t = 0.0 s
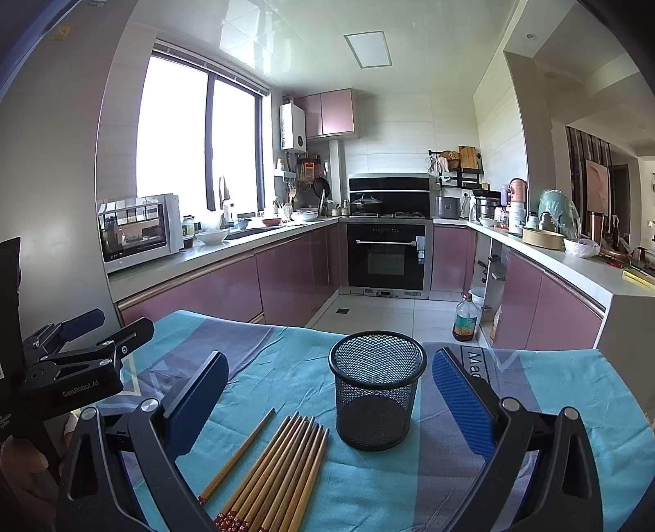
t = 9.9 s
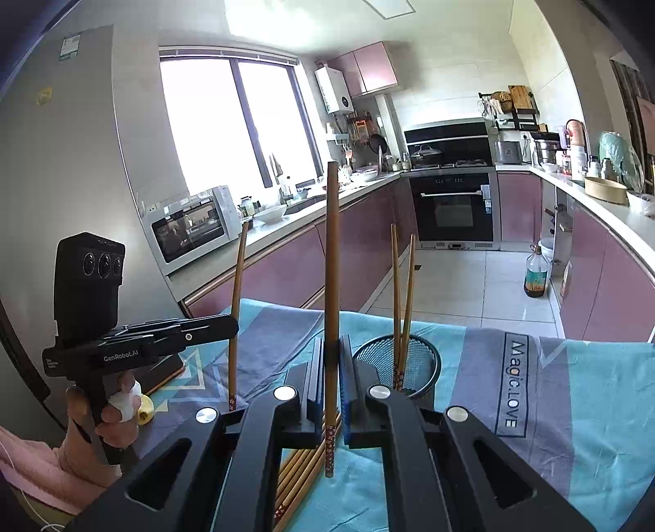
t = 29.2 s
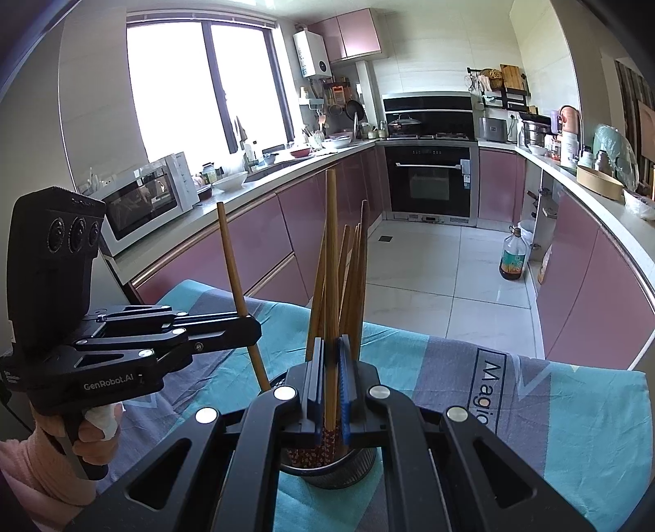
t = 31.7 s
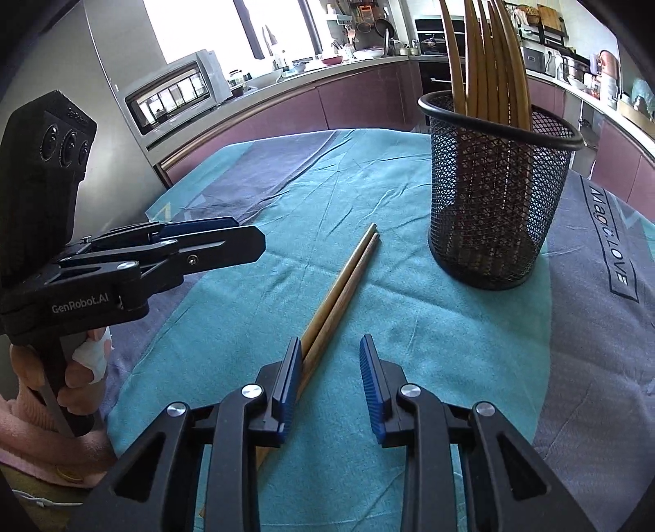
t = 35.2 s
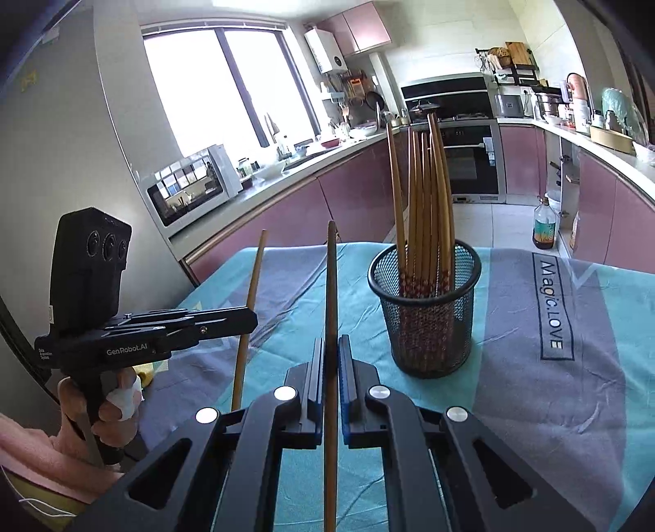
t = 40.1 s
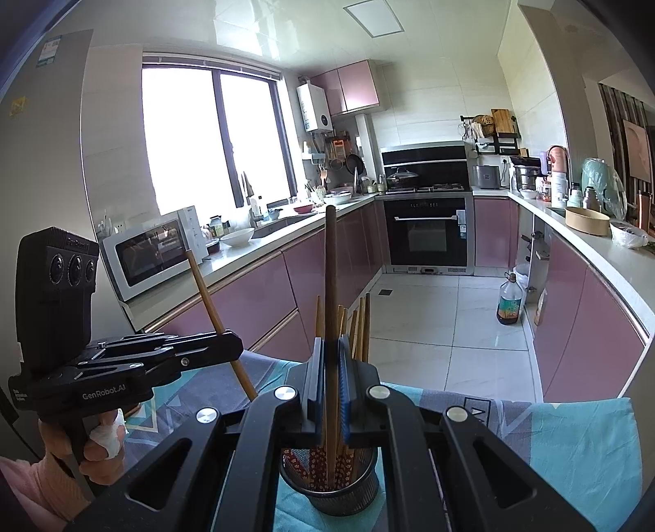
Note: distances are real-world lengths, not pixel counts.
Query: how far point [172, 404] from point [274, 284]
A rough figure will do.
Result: 3 ft.
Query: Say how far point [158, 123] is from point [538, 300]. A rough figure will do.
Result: 9 ft.
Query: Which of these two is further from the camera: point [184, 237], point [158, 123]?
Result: Point [158, 123].
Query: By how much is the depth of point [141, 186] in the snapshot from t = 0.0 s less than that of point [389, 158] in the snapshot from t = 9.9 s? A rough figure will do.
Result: 4 ft.
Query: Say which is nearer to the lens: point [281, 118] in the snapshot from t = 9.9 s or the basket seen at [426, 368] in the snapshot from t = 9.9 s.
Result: The basket seen at [426, 368] in the snapshot from t = 9.9 s.
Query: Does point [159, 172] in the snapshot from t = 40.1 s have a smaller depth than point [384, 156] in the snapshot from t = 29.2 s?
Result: Yes.
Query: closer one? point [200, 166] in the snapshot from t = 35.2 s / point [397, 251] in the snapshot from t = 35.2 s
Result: Point [397, 251] in the snapshot from t = 35.2 s.
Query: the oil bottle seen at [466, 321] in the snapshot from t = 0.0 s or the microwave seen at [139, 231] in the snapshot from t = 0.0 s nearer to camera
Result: The microwave.
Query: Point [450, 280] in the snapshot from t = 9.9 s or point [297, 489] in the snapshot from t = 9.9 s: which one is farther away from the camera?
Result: Point [450, 280] in the snapshot from t = 9.9 s.
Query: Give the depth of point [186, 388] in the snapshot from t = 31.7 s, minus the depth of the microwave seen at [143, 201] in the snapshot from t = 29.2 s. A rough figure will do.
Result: -2 ft.
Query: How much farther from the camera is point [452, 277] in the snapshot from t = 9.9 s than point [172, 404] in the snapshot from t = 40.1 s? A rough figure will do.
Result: 5 ft.
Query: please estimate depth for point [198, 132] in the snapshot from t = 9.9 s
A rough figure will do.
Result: 4 ft.
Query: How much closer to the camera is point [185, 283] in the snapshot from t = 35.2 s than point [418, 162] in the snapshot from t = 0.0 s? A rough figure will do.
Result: 6 ft.
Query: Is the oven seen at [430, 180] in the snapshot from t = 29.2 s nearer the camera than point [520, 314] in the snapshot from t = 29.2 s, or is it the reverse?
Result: Point [520, 314] in the snapshot from t = 29.2 s.
